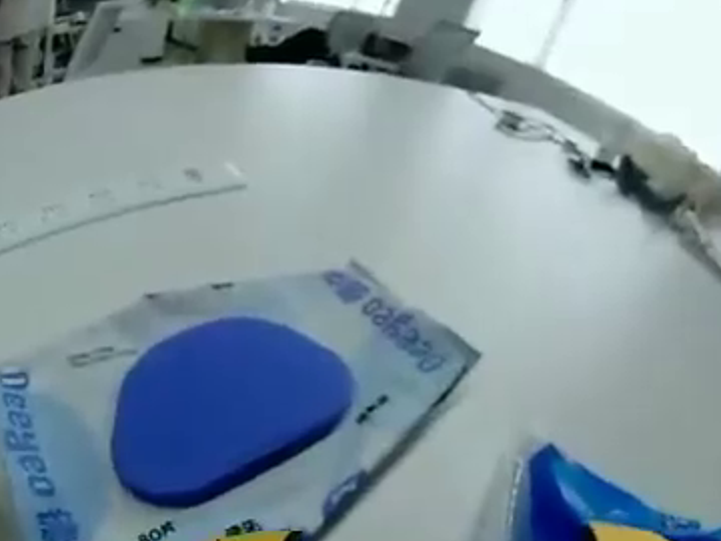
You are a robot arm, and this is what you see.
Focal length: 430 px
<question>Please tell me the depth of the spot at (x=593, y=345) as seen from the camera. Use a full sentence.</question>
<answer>Along the camera's viewing axis, the spot at (x=593, y=345) is 11.1 inches out.</answer>
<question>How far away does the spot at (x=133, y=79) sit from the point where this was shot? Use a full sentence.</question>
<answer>The spot at (x=133, y=79) appears at a camera distance of 24.8 inches.</answer>
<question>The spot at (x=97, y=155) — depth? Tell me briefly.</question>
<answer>The depth at the spot at (x=97, y=155) is 14.1 inches.</answer>
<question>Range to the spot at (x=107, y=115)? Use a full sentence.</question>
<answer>The distance from the camera to the spot at (x=107, y=115) comes out to 18.0 inches.</answer>
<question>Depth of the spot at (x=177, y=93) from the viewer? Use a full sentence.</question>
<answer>The z-distance from the camera to the spot at (x=177, y=93) is 22.5 inches.</answer>
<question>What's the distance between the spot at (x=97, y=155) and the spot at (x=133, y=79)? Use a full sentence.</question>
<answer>The straight-line distance between the spot at (x=97, y=155) and the spot at (x=133, y=79) is 15.2 inches.</answer>
